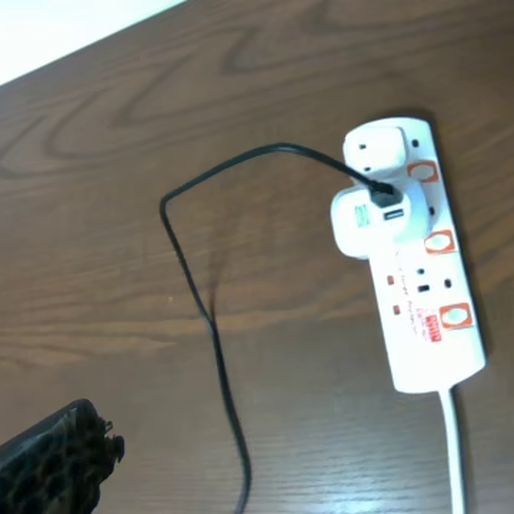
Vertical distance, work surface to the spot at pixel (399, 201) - 63mm
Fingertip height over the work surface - 272mm
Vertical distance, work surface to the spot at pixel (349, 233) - 57mm
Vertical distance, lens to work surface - 365mm
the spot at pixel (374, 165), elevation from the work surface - 31mm
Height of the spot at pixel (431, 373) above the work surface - 26mm
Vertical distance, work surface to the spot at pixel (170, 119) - 0mm
